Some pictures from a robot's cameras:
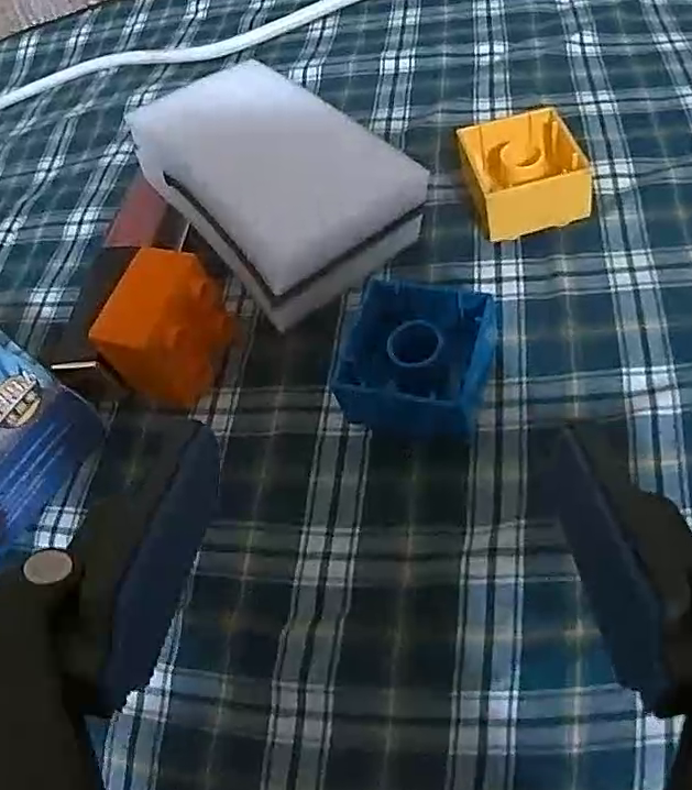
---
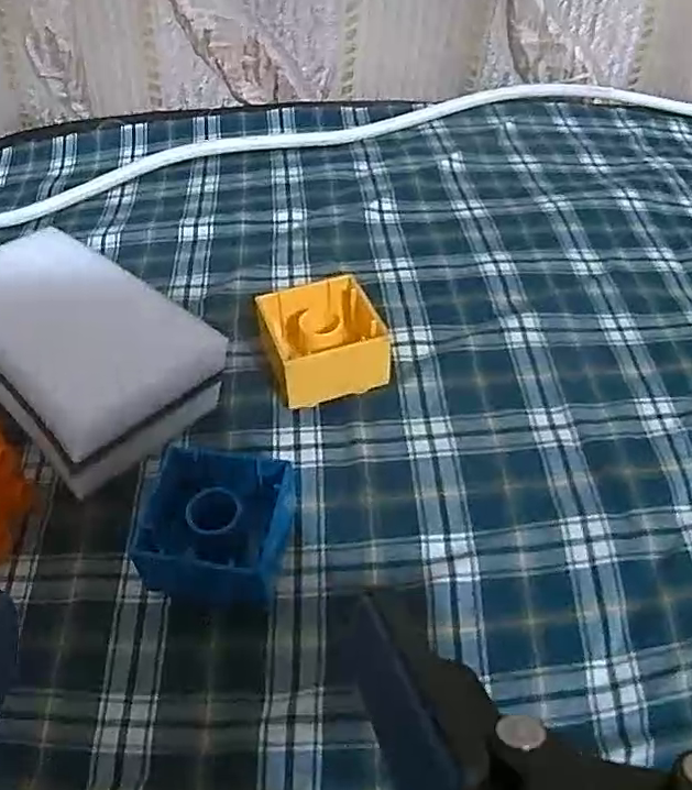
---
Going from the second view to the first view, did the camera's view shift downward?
yes
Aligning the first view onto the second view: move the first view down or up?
down
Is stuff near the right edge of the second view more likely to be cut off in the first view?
yes
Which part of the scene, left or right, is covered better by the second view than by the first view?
right
